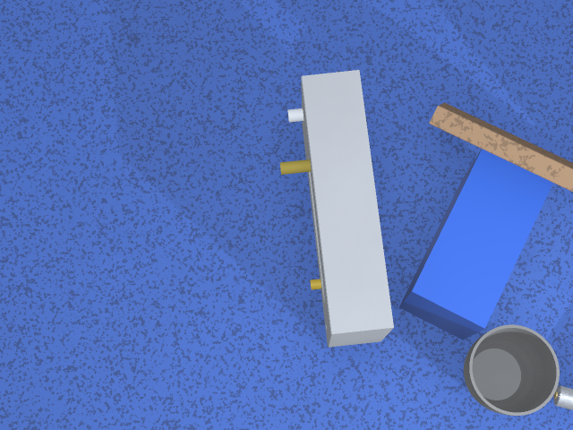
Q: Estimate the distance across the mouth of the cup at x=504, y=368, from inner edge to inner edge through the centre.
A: 54 millimeters
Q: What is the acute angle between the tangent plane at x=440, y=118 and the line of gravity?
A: 65°
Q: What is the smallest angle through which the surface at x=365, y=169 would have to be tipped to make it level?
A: 0°
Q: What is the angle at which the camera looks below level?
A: 76°
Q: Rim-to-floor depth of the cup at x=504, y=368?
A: 57 millimeters
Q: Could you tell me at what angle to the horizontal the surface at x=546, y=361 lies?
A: 87°
